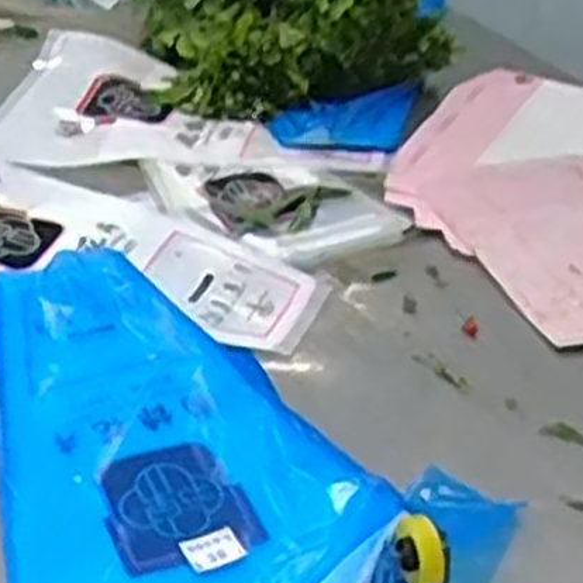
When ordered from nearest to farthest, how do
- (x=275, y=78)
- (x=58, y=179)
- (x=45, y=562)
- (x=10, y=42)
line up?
(x=45, y=562) < (x=58, y=179) < (x=275, y=78) < (x=10, y=42)

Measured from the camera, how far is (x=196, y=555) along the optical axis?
882 millimetres

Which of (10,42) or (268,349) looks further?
(10,42)

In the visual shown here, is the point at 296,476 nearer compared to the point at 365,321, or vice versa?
the point at 296,476

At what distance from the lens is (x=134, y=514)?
93.0 centimetres

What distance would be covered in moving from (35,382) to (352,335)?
332 millimetres

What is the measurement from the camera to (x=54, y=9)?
2.779 meters

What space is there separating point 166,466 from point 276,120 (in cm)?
68.7

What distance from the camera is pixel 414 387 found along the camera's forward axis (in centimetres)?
110.5

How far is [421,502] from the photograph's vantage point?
923 mm

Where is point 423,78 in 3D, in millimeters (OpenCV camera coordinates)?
(188, -308, 1650)

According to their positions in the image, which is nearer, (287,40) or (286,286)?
(286,286)

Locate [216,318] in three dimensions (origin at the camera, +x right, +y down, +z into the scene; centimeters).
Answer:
(-8.0, 2.9, 117.7)

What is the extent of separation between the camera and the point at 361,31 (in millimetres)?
1518

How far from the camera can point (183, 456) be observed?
3.180 ft

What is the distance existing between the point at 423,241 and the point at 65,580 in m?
0.648

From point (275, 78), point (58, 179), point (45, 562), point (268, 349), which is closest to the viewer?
point (45, 562)

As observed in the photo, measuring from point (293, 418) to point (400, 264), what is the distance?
0.344 m

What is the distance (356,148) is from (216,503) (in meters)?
0.710

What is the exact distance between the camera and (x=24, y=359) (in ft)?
3.564

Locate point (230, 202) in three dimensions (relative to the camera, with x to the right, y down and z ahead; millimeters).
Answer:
(-76, -109, 1366)

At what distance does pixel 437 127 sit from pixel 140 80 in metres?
0.442

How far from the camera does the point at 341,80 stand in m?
1.543
